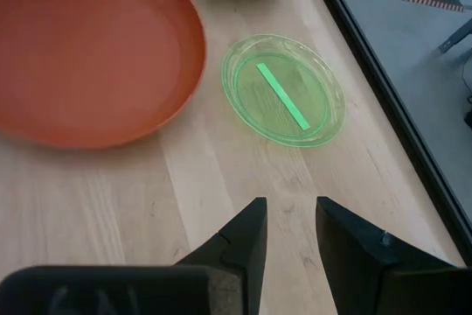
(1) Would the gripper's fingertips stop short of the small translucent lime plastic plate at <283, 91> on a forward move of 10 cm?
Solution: Yes.
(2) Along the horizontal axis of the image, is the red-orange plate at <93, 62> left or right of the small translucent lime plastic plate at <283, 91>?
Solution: Left.
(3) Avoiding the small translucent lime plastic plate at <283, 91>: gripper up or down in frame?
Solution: Down.
